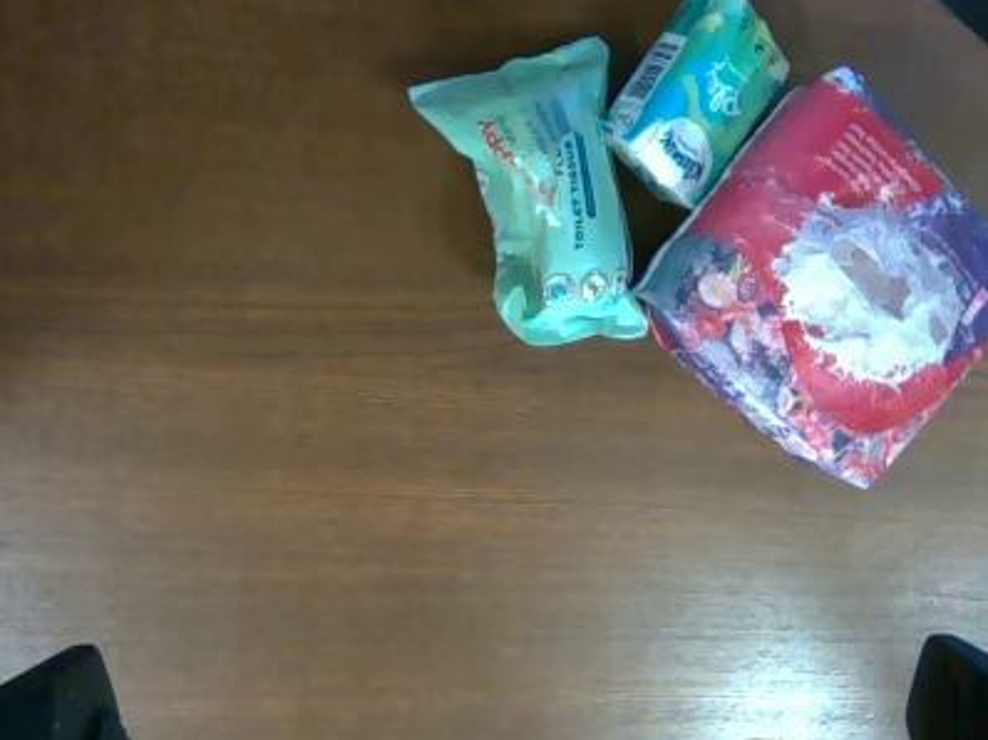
- pre-approach TCP alignment for the green wipes pack at pixel (520,115) (millimetres; count right and down as positive): 1, -35
- the green wipes pack at pixel (520,115) offset from the fingertips along pointing direction (millimetres): 257
